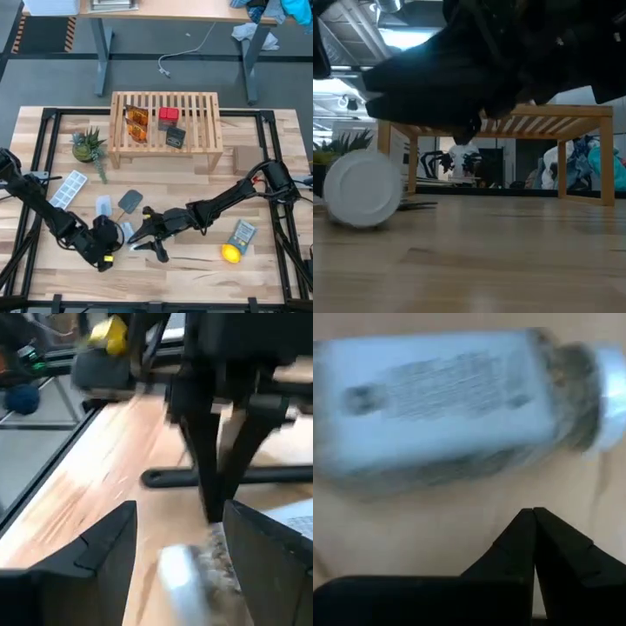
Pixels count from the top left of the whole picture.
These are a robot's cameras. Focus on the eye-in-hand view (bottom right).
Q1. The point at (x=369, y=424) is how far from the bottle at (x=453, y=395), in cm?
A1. 2.6 cm

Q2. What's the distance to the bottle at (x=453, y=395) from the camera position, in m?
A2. 0.089 m

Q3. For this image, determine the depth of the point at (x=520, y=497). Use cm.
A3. 13.0 cm

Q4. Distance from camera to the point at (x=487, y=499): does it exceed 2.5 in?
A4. yes

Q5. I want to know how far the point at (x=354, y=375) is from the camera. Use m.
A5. 0.086 m

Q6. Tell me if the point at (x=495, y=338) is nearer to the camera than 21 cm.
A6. yes

